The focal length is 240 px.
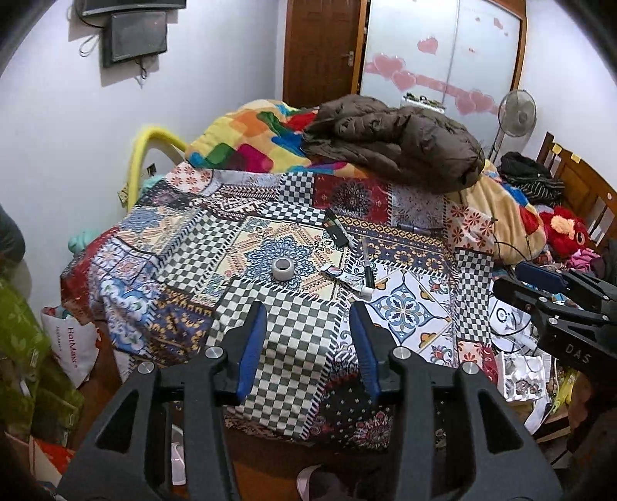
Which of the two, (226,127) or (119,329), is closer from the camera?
(119,329)

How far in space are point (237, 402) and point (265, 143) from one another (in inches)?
31.19

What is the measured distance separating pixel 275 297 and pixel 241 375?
31.1cm

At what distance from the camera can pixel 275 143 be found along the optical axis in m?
0.741

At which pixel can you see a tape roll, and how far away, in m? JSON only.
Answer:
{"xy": [282, 269], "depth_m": 0.416}

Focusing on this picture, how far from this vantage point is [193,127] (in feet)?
4.537

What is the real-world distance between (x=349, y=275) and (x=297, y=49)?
2.881 m

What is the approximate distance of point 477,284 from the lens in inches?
18.75

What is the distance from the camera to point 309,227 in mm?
505

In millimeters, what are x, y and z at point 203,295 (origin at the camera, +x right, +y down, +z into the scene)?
(-181, 80, 370)

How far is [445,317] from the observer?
1.171ft

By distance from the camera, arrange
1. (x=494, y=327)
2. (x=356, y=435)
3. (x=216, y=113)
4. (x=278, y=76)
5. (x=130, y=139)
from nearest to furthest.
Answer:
1. (x=356, y=435)
2. (x=494, y=327)
3. (x=130, y=139)
4. (x=216, y=113)
5. (x=278, y=76)

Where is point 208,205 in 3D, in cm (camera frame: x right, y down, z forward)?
(-24.5, -10.2, 52.8)

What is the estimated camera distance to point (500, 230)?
54.5 centimetres

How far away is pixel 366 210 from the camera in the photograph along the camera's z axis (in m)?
0.604

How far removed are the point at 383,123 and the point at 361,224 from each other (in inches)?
10.92

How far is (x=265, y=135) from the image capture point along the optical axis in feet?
2.459

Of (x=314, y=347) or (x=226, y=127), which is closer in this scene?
(x=314, y=347)
